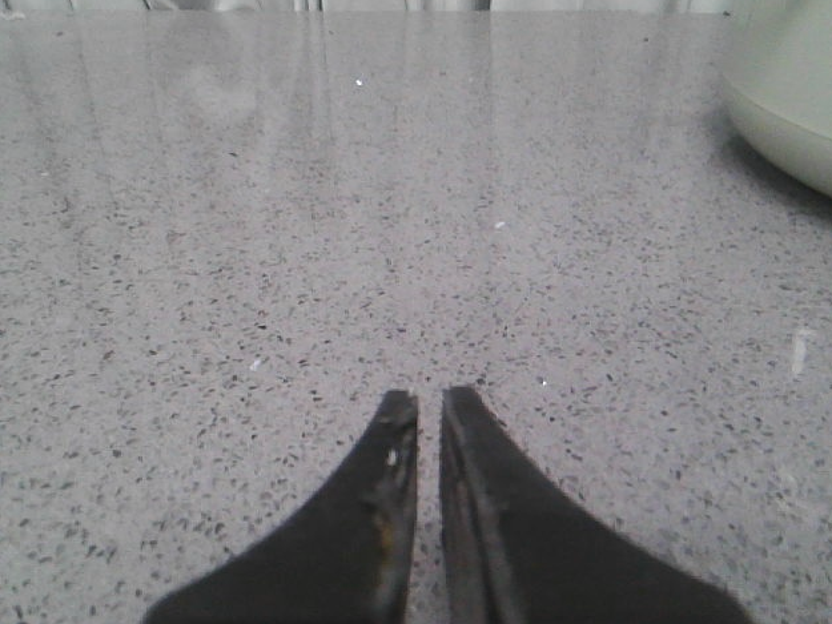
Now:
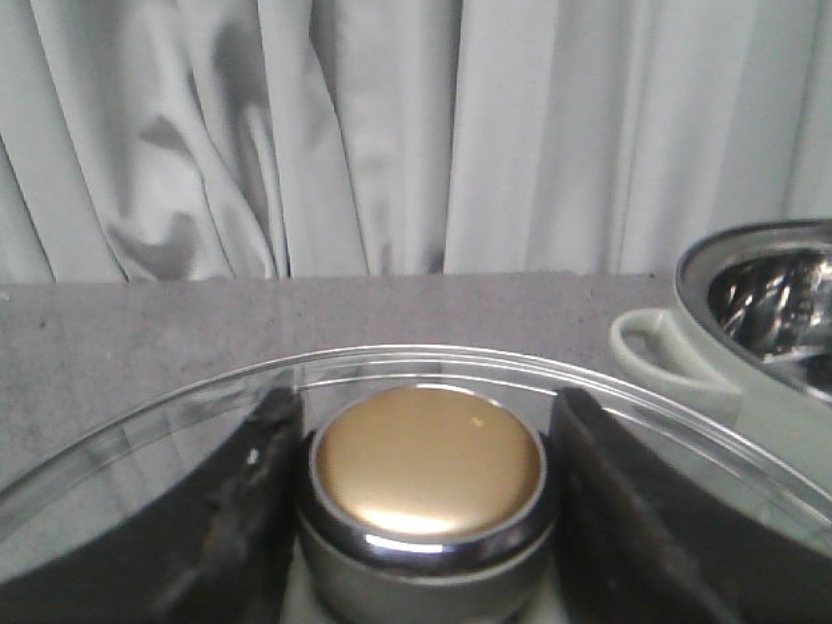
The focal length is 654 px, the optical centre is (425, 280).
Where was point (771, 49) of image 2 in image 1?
out of view
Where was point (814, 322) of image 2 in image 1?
out of view
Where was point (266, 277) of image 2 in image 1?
[296, 9]
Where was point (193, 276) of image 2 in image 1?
[218, 6]
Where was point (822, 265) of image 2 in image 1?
out of view
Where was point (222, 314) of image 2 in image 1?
[248, 31]
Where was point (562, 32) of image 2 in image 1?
out of view
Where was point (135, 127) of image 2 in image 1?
out of view
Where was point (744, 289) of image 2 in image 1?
out of view
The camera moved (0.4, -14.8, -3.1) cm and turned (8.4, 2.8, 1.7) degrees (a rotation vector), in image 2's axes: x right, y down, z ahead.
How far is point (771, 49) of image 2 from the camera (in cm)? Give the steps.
In image 1: out of view, so can't triangulate
Depth ~ 55.9 cm
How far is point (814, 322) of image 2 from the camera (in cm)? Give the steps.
In image 1: out of view, so can't triangulate
Depth ~ 41.5 cm
